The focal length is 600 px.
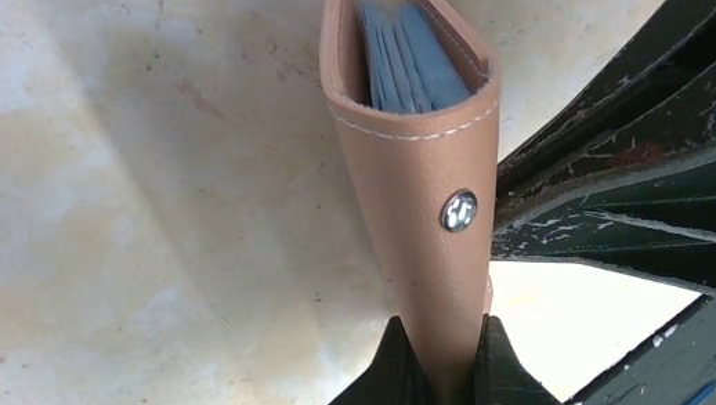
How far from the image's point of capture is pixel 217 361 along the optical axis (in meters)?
0.158

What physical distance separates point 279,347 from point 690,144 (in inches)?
4.59

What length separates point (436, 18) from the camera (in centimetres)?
11.6

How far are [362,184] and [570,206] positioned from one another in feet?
0.191

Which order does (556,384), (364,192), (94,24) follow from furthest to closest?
1. (556,384)
2. (94,24)
3. (364,192)

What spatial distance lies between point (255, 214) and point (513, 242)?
0.064 m

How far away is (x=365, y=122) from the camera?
8.1cm

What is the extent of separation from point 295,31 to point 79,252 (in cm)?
6.7

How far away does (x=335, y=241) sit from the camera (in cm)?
16.4

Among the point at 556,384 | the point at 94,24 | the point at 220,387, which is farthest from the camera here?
the point at 556,384

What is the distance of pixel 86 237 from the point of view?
136mm

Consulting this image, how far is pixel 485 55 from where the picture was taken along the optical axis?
0.314ft

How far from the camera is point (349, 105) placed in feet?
0.271

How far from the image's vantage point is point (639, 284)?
0.788ft

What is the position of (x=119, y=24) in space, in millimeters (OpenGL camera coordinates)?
(-46, 34, -128)

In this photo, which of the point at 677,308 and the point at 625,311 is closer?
the point at 625,311

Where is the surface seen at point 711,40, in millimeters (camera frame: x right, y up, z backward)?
(61, 28, -97)

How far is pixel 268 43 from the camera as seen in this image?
142 millimetres

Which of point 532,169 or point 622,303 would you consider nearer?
point 532,169

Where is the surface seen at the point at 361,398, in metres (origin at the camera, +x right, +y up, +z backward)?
(0.001, -0.030, -0.091)

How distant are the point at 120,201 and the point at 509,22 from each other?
111 millimetres

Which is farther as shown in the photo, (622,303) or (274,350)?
(622,303)

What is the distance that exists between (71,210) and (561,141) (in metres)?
0.103
